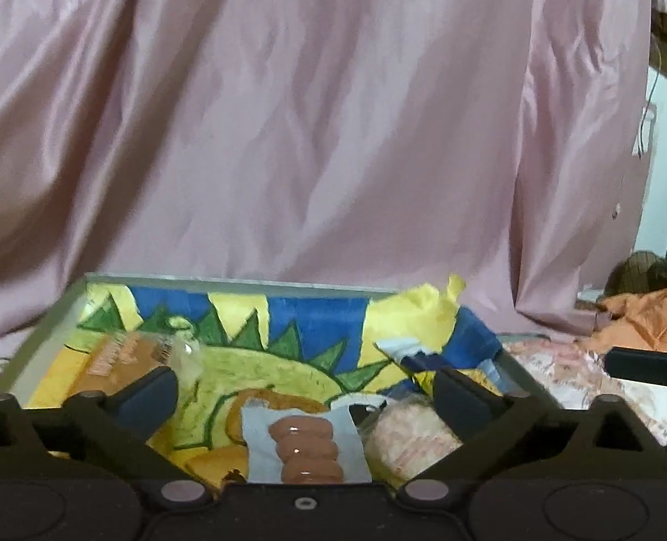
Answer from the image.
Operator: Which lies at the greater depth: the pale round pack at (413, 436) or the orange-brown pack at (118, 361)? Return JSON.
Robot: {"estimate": "pale round pack"}
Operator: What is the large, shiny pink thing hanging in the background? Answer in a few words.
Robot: A draped pink cloth
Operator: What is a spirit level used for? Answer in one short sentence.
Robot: It is used to check whether a surface is perfectly horizontal or vertical.
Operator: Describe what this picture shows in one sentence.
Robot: A dark gripper is in front of a shallow tray with a colourful painted or printed lining, which holds several packaged items, and a big pink cloth hangs behind it.
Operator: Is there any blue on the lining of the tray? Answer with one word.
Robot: Yes
